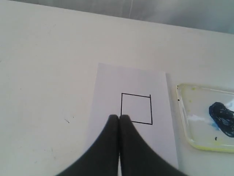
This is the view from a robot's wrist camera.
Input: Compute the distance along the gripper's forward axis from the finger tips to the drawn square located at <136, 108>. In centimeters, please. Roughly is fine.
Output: Around 32 cm to go.
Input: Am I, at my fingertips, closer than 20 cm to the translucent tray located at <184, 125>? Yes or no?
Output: no
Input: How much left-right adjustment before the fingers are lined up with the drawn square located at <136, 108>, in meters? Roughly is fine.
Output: My estimate is 0.05 m right.
